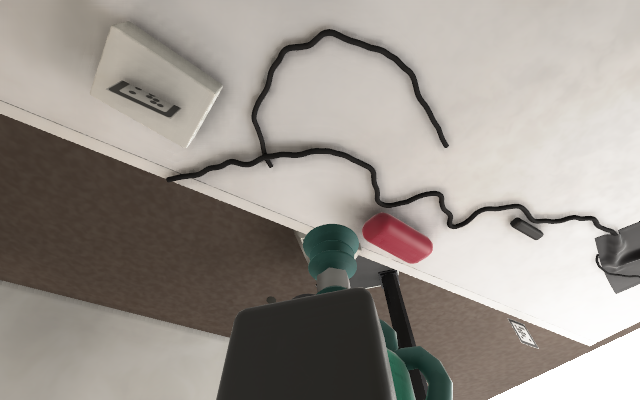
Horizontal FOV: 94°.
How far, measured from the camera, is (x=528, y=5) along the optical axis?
1.600 feet

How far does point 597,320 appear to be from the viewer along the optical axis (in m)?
1.053

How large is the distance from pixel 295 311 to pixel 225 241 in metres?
1.842

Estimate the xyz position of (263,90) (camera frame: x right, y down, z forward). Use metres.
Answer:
(-0.104, -0.201, 0.551)

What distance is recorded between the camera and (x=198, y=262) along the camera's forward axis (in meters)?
1.907

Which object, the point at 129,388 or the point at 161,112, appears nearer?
the point at 161,112

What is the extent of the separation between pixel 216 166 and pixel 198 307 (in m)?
1.899

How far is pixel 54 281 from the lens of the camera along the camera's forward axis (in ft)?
6.510

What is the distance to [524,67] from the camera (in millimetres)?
545

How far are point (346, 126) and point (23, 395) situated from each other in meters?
2.328

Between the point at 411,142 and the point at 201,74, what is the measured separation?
16.67 inches

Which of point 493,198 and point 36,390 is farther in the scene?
point 36,390

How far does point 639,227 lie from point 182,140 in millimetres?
1134

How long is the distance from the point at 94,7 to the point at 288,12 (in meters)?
0.307

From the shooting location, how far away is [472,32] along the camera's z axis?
50.9 centimetres

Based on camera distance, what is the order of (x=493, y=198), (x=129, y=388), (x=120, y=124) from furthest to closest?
(x=129, y=388)
(x=493, y=198)
(x=120, y=124)

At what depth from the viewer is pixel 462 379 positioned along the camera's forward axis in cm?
300.7

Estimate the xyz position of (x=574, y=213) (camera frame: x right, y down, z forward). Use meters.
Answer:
(0.641, 0.034, 0.756)

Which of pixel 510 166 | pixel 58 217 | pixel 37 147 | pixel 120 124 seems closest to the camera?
pixel 120 124

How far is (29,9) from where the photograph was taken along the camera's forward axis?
47.6 cm

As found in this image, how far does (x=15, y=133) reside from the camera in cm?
137.0

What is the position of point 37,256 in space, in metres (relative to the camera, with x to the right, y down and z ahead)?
(-1.735, 0.347, 1.842)

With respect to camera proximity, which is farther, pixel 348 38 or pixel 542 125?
pixel 542 125
